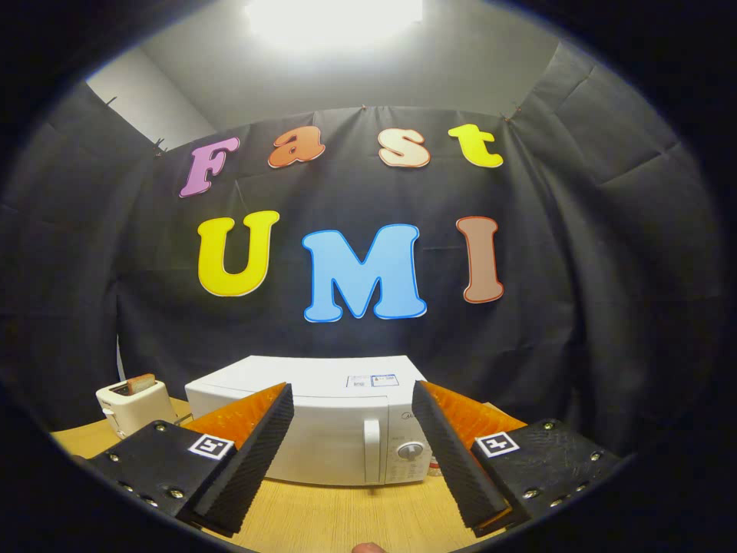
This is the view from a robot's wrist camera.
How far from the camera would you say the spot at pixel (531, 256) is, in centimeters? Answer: 67.1 centimeters.
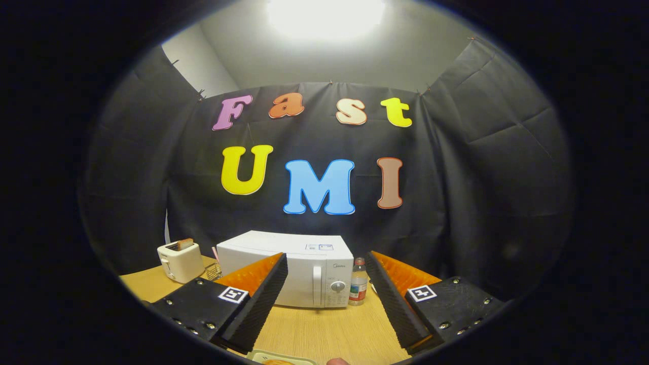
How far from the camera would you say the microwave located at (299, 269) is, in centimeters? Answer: 36.9 centimeters.
